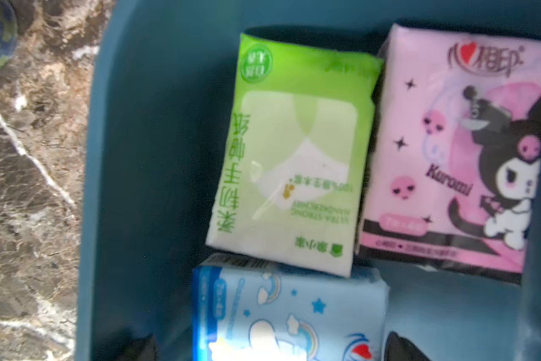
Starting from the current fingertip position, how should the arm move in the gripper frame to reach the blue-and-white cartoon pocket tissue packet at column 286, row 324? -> Right: 1 centimeter, up: 1 centimeter, forward: 0 centimeters
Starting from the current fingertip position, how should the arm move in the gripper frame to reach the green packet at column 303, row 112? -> Right: 1 centimeter, up: 7 centimeters, forward: 3 centimeters
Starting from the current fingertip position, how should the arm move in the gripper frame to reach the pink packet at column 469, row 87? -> Right: 6 centimeters, up: 7 centimeters, forward: 3 centimeters
